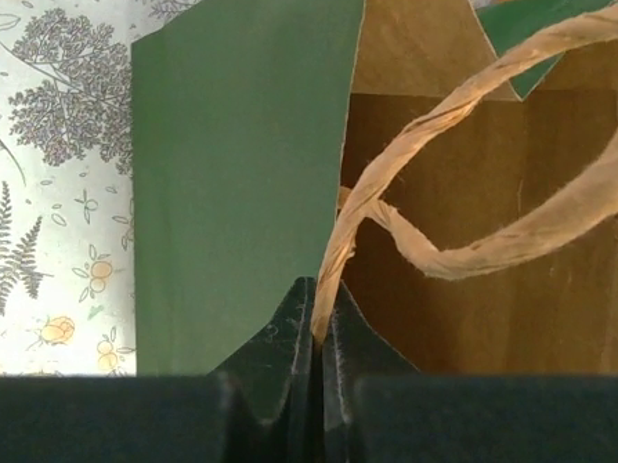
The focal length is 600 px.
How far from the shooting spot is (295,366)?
0.089 meters

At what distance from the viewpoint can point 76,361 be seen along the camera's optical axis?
38.1 centimetres

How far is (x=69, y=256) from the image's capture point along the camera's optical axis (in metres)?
0.369

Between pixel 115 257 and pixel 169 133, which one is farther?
pixel 115 257

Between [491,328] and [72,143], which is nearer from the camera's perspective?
[491,328]

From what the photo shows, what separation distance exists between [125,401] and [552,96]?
7.44 inches

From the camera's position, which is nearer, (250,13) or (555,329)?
(250,13)

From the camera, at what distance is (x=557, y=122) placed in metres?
0.189

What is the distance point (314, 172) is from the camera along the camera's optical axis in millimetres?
142

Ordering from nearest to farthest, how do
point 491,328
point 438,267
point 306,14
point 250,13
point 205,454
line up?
1. point 205,454
2. point 438,267
3. point 306,14
4. point 250,13
5. point 491,328

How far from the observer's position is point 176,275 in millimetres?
272

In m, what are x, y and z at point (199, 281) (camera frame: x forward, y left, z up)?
(0.239, 0.043, -0.020)

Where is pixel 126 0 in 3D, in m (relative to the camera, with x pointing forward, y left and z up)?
(0.364, 0.113, 0.143)

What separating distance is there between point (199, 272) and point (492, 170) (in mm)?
120

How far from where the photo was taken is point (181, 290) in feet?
0.875

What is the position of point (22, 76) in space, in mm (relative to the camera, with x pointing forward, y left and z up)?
(340, 163, 89)

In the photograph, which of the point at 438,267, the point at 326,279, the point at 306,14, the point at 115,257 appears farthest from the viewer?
the point at 115,257

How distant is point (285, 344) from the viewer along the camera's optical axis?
0.322 ft

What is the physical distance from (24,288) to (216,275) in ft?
0.639

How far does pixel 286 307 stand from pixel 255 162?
7.2cm

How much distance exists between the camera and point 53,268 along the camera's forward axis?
1.198ft

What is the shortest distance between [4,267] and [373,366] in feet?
1.055

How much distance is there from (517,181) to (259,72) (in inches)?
3.92
